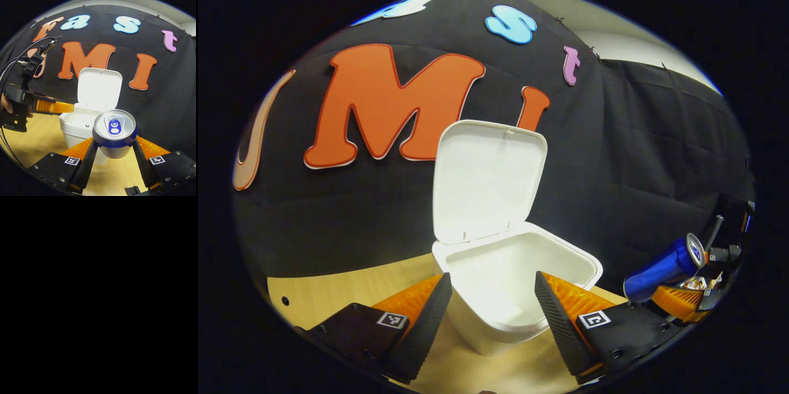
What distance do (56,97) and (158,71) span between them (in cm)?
80.4

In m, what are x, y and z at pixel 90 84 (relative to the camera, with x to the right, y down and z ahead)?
(-0.034, -0.065, 0.367)

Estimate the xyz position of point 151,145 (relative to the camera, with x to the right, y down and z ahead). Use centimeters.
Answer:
(7.1, 7.6, 8.7)

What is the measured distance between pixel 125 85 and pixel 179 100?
1.515ft

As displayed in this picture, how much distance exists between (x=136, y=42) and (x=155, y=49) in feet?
0.492

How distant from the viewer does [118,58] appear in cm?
48.2

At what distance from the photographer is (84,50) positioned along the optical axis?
46.3 centimetres

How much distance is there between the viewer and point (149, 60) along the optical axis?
1.538 ft

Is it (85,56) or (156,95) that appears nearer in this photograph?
(85,56)

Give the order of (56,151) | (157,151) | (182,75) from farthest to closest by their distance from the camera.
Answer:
(182,75) > (56,151) > (157,151)

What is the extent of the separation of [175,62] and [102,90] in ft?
2.143

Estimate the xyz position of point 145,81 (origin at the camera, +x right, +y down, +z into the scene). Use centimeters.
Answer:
(33.2, -13.6, 54.8)

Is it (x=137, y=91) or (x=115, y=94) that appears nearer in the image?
(x=115, y=94)

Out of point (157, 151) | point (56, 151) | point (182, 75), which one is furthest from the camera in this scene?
point (182, 75)

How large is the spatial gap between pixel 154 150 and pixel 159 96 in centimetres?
68.1

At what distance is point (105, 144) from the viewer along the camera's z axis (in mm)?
96

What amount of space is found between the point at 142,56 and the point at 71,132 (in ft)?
1.983

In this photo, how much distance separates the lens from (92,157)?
0.304 ft

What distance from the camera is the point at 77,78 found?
55.3cm

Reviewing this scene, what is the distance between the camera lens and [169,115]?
52.2 cm

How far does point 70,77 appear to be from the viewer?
548 mm

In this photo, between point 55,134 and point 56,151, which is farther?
point 55,134

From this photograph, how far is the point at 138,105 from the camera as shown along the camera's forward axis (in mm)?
641
